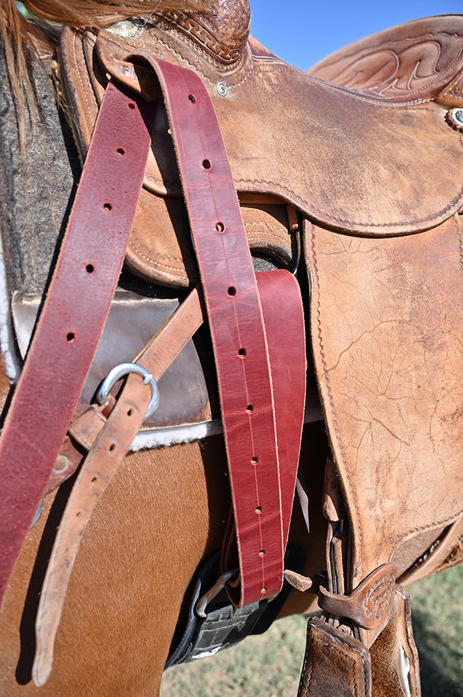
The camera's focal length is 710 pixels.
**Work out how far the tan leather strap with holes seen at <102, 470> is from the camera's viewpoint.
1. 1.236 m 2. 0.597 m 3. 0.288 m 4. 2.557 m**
2. 0.597 m

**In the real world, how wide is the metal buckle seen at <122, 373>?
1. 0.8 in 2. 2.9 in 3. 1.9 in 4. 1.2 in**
3. 1.9 in

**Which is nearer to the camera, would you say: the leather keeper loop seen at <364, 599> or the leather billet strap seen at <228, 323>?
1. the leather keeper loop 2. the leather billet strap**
2. the leather billet strap

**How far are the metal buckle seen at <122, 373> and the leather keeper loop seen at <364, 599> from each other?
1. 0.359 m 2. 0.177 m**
1. 0.359 m

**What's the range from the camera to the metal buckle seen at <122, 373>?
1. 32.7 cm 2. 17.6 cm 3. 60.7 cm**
3. 60.7 cm

